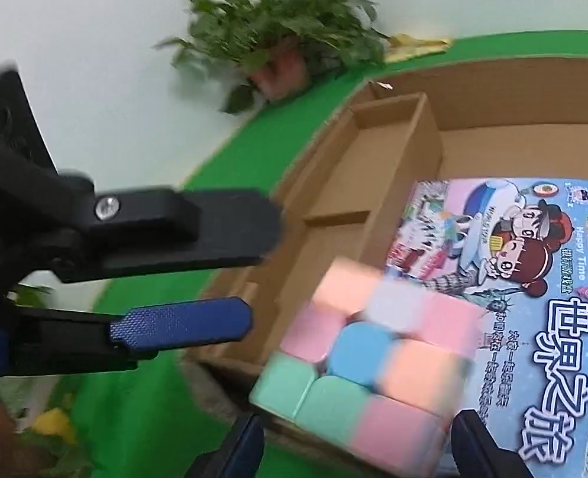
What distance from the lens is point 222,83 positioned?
887mm

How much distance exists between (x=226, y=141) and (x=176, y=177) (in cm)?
15.6

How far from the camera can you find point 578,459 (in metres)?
0.084

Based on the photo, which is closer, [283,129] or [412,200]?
[412,200]

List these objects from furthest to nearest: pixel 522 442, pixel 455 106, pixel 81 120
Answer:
pixel 81 120
pixel 455 106
pixel 522 442

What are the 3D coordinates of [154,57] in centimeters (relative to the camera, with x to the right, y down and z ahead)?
(-34.6, -45.0, 76.0)

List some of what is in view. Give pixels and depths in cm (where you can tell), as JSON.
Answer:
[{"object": "colourful game box", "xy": [520, 325]}, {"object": "pastel puzzle cube", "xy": [372, 367]}, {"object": "plant", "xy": [284, 35]}, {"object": "cardboard box", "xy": [562, 77], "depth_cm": 25.1}]

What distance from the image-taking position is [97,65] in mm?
664

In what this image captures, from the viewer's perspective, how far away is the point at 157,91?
0.769 metres

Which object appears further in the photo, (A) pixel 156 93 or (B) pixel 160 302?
(A) pixel 156 93

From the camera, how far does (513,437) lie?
10.6 centimetres

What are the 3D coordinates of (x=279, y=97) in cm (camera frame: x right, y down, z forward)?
(-4.6, -35.0, 85.0)

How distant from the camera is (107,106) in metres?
0.687

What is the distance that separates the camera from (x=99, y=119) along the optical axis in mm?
675

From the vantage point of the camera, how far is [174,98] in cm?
79.8

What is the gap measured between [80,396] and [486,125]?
2.046ft

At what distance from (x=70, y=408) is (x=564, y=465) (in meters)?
0.587

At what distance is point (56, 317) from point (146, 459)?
23.1cm
